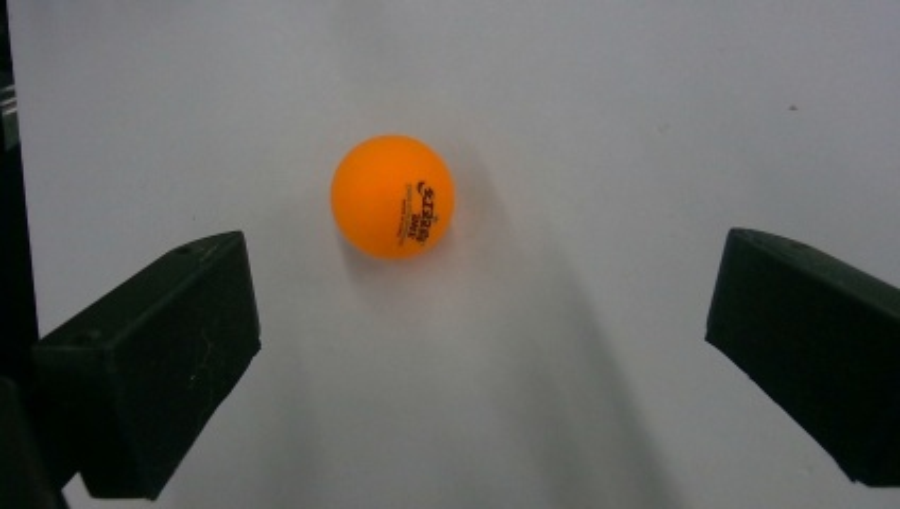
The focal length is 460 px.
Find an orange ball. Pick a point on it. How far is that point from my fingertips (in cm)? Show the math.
Where the fingertips would meet: pixel (485, 281), depth ≈ 11.2 cm
Orange ball: pixel (391, 185), depth ≈ 13.3 cm
Forward = object depth − fingertip depth = 13.3 − 11.2 = 2.1 cm
Right of the fingertips ≈ -2.5 cm
Down from the fingertips ≈ -2.6 cm
Distance = √(forward² + right² + down²) = √(2.1² + (-2.5)² + (-2.6)²) = 4.2 cm
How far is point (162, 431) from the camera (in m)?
0.063
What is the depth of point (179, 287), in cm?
6.7
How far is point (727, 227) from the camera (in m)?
0.155
